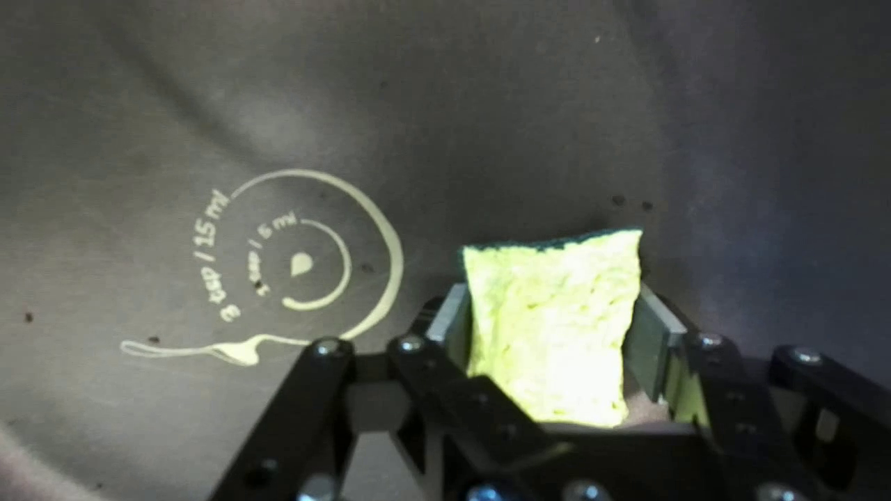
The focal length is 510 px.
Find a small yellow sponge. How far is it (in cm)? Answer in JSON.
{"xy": [555, 289], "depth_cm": 14.7}
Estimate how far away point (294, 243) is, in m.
0.153
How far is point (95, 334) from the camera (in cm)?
15.8
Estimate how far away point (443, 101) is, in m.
0.142
